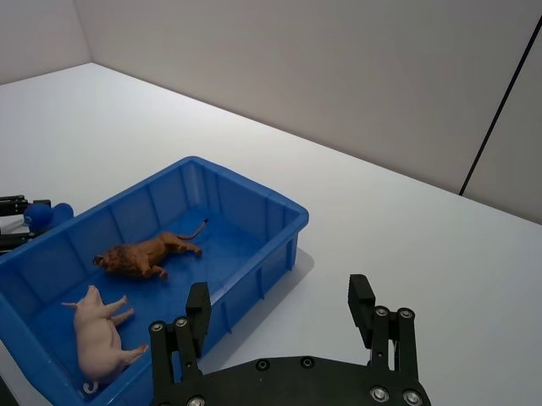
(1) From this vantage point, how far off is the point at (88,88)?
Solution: ~76.4 cm.
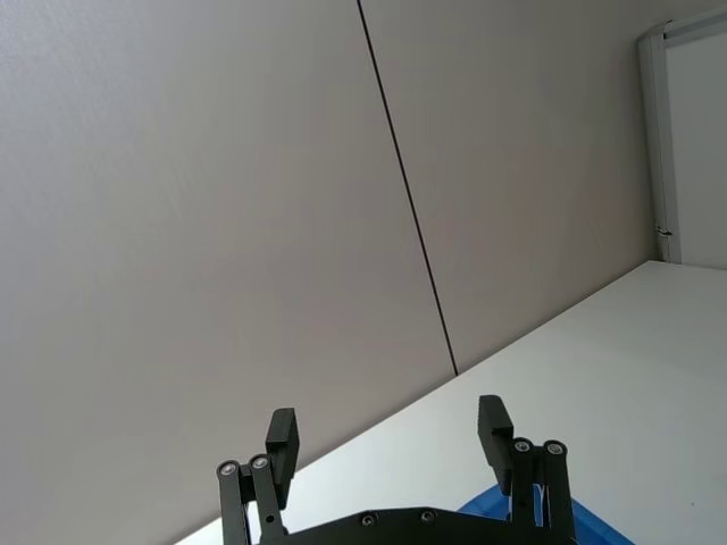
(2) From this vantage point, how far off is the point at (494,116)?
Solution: ~57.6 cm.
